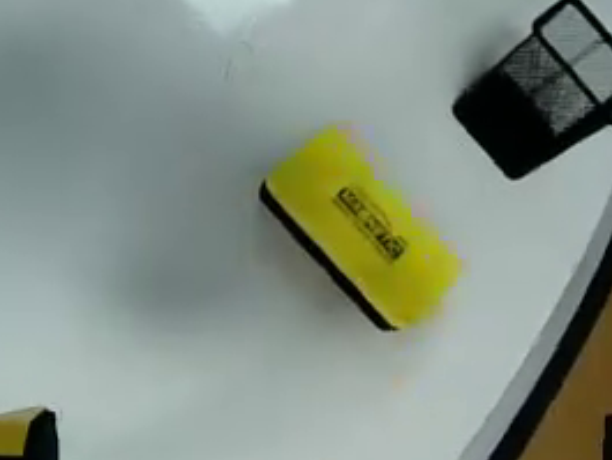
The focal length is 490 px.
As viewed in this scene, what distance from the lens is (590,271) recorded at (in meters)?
0.319

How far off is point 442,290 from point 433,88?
0.152 meters

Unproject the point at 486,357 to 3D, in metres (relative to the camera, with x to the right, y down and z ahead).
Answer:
(0.108, 0.078, 0.273)

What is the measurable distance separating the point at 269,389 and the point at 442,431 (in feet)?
0.335

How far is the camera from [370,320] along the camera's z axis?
0.851 feet

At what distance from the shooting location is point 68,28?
0.849 ft

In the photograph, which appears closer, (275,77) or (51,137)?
(51,137)

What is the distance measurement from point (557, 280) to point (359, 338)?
0.157 meters

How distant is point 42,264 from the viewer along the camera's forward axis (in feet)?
0.718

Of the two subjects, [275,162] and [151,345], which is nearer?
[151,345]

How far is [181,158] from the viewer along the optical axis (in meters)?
0.257

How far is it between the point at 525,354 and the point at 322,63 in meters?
0.229

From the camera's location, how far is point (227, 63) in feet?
0.926

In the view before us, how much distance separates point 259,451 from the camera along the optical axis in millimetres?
223

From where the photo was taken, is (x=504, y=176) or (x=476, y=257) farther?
(x=504, y=176)

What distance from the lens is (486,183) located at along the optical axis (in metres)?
0.312

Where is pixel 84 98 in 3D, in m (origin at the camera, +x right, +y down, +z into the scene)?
(-0.127, -0.073, 0.250)

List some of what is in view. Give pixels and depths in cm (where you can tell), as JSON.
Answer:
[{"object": "eraser", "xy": [361, 227], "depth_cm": 24.6}, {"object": "mesh holder", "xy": [555, 82]}]
